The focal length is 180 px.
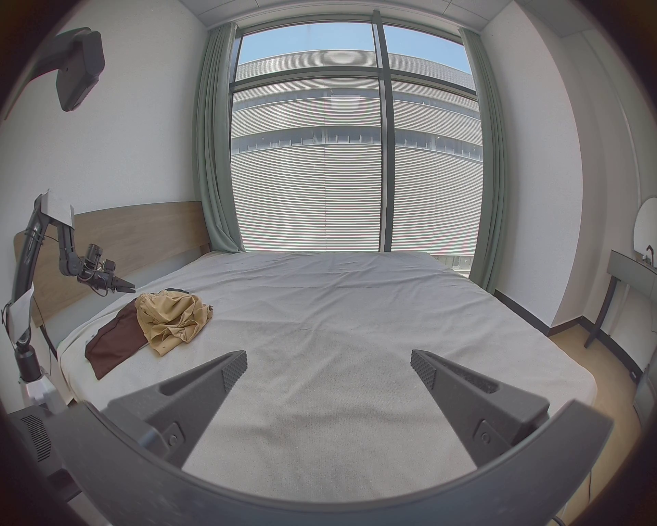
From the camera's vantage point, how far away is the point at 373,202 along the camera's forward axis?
150.2cm

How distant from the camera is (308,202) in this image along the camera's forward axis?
148.8 centimetres

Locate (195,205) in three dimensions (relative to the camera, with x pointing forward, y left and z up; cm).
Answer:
(127.7, 114.7, 49.9)

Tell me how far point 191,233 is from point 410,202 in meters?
1.856

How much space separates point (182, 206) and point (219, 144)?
600 mm

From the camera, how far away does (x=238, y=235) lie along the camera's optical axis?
146.8 centimetres

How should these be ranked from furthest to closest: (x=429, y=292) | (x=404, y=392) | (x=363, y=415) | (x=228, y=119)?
(x=228, y=119)
(x=429, y=292)
(x=404, y=392)
(x=363, y=415)

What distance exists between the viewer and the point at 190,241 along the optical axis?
123.9 centimetres

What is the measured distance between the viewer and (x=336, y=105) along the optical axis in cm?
123.7

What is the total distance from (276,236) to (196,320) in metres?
1.148

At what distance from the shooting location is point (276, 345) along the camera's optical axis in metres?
0.464

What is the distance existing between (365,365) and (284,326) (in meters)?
0.283

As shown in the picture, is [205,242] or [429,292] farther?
[205,242]

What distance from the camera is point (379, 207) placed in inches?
59.58

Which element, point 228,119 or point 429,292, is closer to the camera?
point 429,292

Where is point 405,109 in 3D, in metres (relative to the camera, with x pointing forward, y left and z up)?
(1.140, -0.662, 1.307)

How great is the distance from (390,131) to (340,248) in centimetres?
108.4

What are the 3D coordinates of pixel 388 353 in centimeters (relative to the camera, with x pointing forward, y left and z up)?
(41.8, -15.8, -23.6)

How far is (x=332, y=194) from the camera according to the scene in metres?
1.474

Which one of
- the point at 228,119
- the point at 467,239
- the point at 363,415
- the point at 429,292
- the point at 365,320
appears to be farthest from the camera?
the point at 467,239

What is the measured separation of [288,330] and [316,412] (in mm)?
277

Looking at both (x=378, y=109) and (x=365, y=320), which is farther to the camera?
(x=378, y=109)

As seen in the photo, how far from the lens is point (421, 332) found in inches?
19.42
